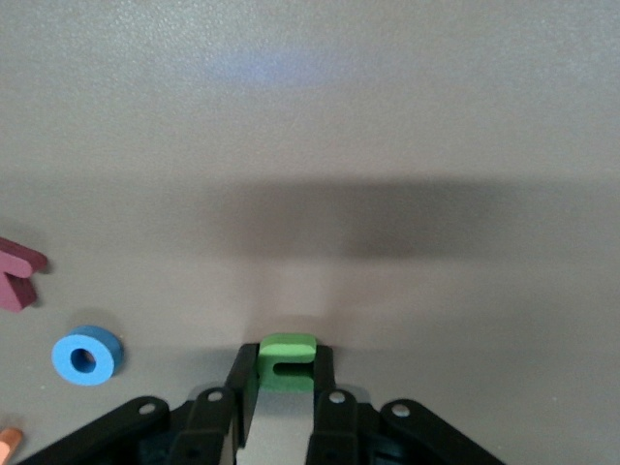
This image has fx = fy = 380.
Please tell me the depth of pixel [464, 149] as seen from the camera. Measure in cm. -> 13.3 centimetres.
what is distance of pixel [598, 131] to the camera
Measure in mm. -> 131 millimetres.
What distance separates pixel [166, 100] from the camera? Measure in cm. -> 13.0 centimetres.
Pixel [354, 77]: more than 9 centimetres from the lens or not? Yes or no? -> Yes.
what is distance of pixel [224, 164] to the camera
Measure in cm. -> 13.6 centimetres.
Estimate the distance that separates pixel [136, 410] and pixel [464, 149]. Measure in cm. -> 13.5 centimetres.
